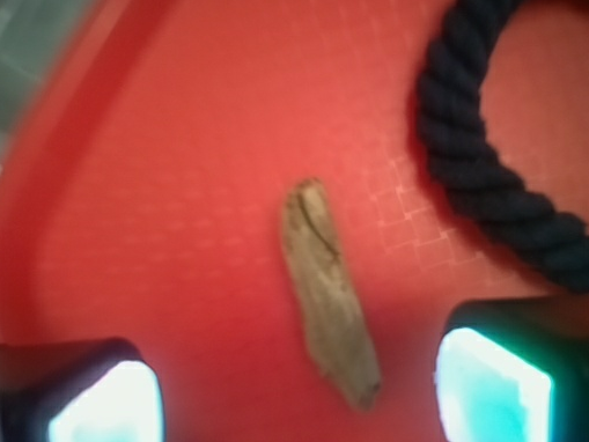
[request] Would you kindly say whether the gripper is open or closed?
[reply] Open
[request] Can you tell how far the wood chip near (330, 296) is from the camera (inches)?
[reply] 3.9 inches.
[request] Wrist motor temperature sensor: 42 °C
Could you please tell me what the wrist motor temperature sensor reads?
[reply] The wrist motor temperature sensor reads 42 °C.
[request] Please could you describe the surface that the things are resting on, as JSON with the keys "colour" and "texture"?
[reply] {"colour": "red", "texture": "woven-looking pattern"}
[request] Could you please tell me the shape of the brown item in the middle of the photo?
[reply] Long, thin and slightly irregular
